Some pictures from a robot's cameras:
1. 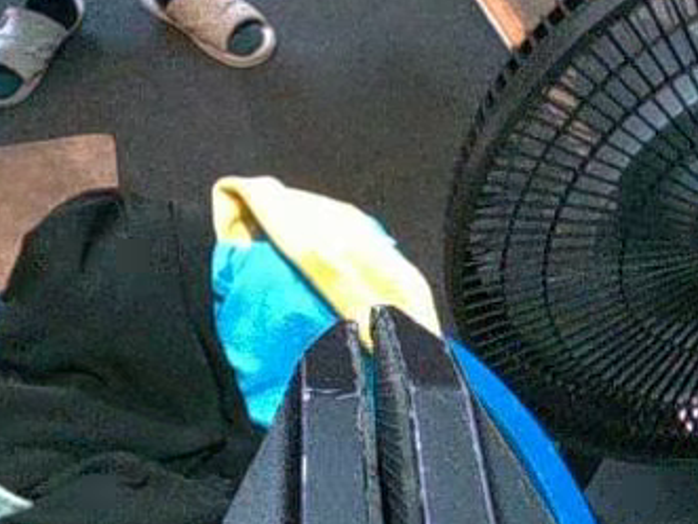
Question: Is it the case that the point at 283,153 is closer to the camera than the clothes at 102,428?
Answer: No

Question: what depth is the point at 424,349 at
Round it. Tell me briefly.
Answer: About 4 in from the camera.

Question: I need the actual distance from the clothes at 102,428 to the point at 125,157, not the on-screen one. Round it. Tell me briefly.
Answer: Around 33 in.

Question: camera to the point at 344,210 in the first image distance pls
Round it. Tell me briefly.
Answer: Somewhere near 14 in.

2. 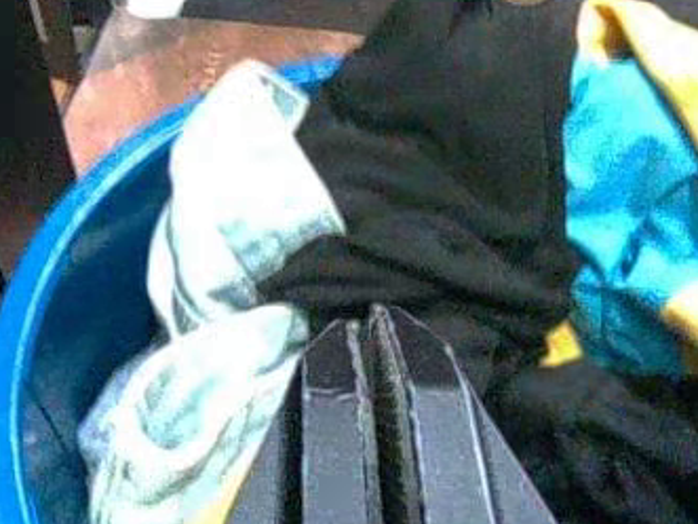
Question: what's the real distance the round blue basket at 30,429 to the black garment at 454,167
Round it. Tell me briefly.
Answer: I'd say 7 in.

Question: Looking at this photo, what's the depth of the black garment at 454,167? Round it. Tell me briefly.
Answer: 13 in from the camera.

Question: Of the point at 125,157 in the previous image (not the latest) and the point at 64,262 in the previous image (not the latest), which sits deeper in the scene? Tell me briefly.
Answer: The point at 125,157 in the previous image (not the latest) is farther.

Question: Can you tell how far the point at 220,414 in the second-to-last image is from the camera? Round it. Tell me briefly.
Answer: Roughly 13 in from the viewpoint.

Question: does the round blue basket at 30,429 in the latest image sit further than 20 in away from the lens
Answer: No

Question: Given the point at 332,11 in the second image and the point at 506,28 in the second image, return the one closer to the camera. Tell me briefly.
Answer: Pretty sure it's the point at 506,28 in the second image.

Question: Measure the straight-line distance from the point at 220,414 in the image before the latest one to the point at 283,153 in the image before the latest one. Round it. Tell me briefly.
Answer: ~33 in

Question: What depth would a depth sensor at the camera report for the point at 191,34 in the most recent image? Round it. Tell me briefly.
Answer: It's about 45 in away.

